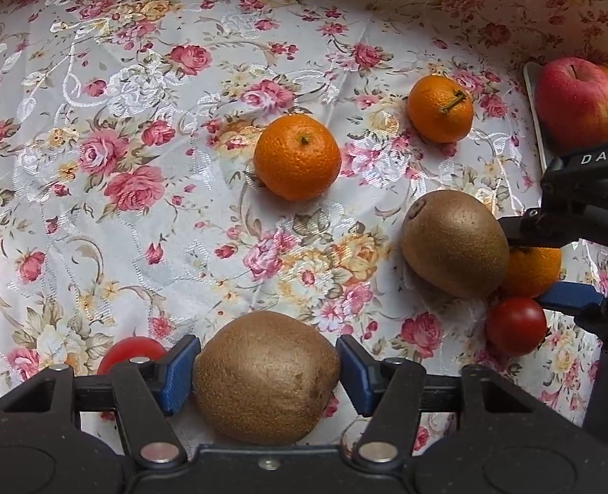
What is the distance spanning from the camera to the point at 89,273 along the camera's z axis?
0.496ft

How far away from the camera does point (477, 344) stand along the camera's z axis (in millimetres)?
188

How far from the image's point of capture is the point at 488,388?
3.40 inches

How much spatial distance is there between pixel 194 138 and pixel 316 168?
6.6cm

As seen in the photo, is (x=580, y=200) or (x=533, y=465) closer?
(x=533, y=465)

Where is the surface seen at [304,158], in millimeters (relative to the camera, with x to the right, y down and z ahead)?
(1, -38, 158)

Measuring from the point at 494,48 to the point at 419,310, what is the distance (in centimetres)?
24.0

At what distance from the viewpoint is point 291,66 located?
0.669 feet

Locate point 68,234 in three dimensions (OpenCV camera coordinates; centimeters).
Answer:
(-11.3, -0.7, 15.3)

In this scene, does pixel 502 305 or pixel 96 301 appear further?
pixel 502 305

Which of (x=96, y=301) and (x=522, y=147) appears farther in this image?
(x=522, y=147)

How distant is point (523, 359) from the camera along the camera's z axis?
19.3cm

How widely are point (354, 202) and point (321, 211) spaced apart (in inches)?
0.76

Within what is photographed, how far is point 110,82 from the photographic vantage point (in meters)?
0.176

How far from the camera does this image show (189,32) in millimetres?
196

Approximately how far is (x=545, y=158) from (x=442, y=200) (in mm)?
142

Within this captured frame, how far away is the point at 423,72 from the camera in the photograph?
0.747 feet
